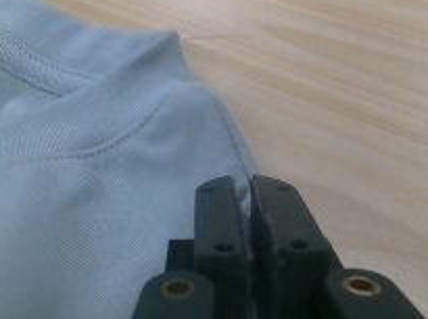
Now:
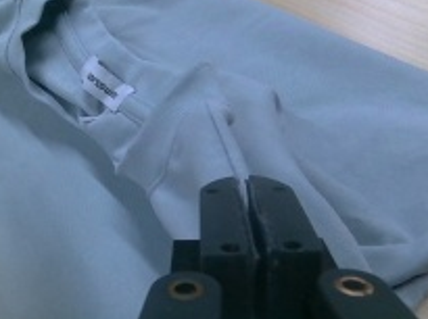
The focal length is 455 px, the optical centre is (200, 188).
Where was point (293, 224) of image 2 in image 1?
on the gripper
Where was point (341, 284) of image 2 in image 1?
on the gripper
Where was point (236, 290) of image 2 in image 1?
on the gripper
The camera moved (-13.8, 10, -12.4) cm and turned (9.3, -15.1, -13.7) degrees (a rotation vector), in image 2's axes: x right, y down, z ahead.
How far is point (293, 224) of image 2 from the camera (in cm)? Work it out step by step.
Match in image 1: it moves with the camera, so can't triangulate
Depth ≈ 8.6 cm
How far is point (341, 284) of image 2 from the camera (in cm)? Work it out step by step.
Match in image 1: it moves with the camera, so can't triangulate
Depth ≈ 7.3 cm
